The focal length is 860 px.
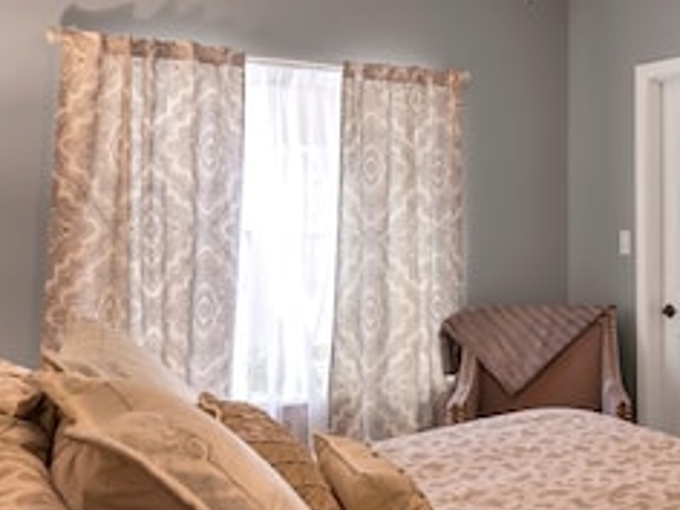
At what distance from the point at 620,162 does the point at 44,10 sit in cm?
247

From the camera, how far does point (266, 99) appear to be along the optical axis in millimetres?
3899

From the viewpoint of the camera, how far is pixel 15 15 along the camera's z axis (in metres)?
3.61

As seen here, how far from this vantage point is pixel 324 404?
3918 millimetres

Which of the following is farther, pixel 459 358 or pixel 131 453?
pixel 459 358

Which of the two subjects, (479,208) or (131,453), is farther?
(479,208)

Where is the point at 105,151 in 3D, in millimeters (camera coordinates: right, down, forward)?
(-829, -392, 3573)

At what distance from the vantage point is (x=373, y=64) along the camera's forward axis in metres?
3.98

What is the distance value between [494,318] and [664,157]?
43.3 inches

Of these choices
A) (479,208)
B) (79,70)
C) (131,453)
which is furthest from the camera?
(479,208)

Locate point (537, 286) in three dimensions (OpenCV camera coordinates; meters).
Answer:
(1.01, 0.16, 4.30)

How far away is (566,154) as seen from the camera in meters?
4.35

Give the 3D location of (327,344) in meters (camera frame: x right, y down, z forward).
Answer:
(-0.03, 0.39, 3.94)

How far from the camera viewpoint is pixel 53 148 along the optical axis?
3653 millimetres

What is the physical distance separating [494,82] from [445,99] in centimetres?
34

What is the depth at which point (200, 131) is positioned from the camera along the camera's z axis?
12.1 ft

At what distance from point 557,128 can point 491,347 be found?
128 cm

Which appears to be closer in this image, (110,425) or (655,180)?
(110,425)

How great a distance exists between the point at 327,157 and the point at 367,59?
50 centimetres

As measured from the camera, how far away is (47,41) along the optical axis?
3639 millimetres

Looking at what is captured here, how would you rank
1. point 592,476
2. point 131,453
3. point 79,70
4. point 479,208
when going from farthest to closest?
point 479,208 → point 79,70 → point 592,476 → point 131,453

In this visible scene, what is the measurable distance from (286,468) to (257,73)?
2.53 metres

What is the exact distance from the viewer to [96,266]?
355cm
